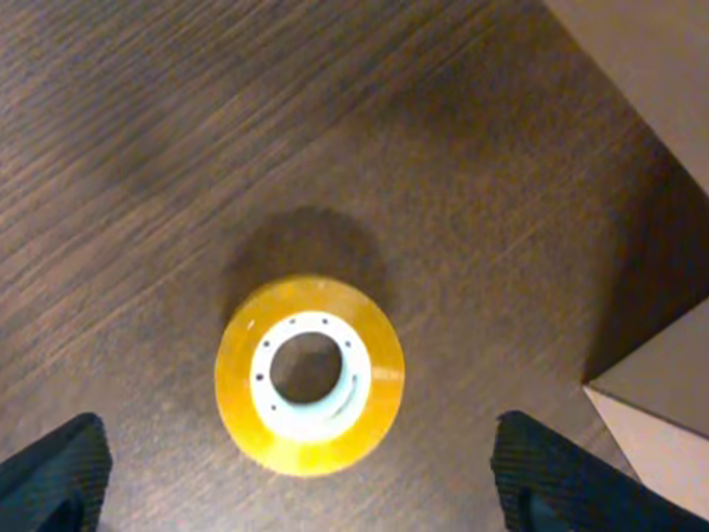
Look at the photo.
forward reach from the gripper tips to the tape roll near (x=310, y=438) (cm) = 3
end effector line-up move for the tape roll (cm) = 0 right; 3 down
